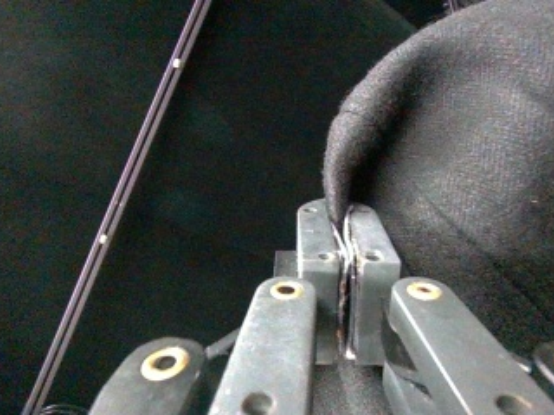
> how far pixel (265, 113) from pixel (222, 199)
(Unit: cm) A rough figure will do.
The segment joining pixel (265, 113) and pixel (222, 199) has a length of 31 cm.
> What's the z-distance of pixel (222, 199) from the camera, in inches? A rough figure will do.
From where the picture was taken, pixel (222, 199) is about 47 in away.
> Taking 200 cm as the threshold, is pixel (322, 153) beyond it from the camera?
nope
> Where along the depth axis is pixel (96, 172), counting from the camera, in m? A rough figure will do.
The depth of pixel (96, 172) is 1.07 m.
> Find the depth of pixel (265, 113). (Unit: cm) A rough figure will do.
From where the picture was taken, pixel (265, 113) is about 120 cm away.
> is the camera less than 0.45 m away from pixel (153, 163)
nope
